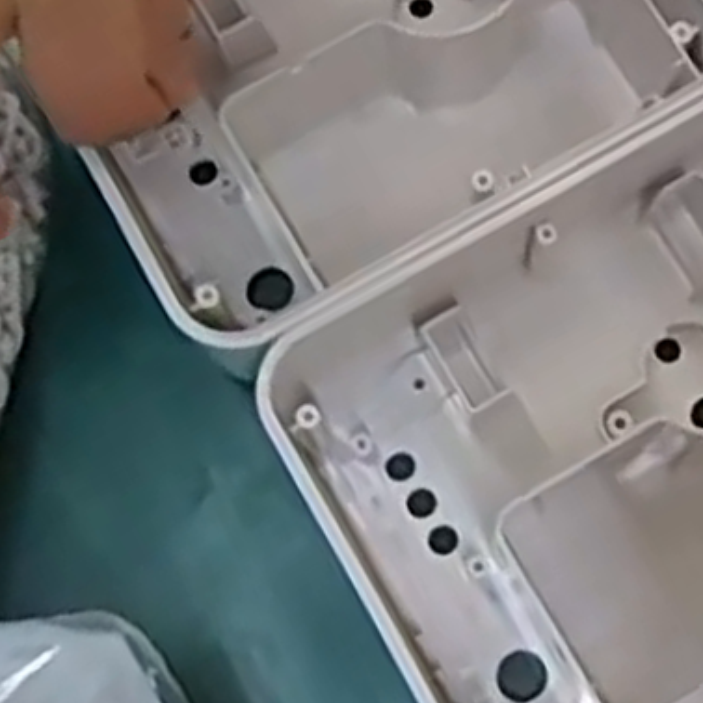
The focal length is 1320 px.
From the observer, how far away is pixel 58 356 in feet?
1.01

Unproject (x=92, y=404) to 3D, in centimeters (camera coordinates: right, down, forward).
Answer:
(-5.8, 1.2, 30.4)

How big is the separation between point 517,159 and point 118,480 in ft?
0.38

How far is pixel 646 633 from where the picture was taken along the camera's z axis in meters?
0.28

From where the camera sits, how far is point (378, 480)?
0.28 metres

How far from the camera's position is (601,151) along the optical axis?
0.845 ft

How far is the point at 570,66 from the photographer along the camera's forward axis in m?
0.30

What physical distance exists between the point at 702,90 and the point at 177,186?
11.9 cm

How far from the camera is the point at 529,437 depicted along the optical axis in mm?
286

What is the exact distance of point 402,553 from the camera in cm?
28.0

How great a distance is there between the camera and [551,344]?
0.29m

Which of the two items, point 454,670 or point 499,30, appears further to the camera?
point 499,30

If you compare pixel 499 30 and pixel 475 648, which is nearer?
pixel 475 648

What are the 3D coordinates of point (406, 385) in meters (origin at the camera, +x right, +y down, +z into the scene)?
(0.012, 0.007, 0.287)

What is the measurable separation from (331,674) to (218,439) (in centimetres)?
5.7

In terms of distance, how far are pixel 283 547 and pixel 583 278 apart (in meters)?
0.09

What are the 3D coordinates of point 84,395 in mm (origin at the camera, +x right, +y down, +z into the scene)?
(-60, 10, 304)

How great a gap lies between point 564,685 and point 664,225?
102 mm

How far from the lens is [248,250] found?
0.30 meters

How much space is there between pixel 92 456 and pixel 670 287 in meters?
0.13
